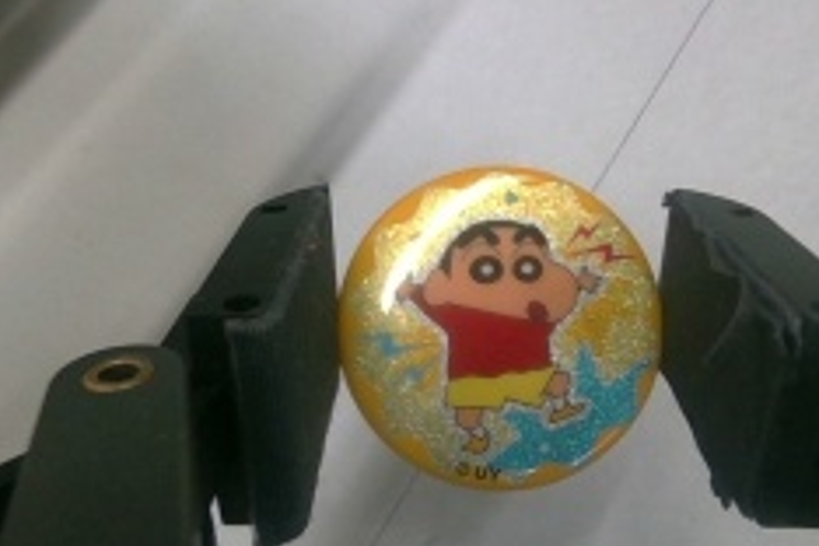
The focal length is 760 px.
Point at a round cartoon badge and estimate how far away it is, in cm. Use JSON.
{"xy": [502, 295], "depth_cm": 9.2}
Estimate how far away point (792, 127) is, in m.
0.170
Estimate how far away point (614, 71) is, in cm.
17.2
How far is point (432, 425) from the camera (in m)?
0.090
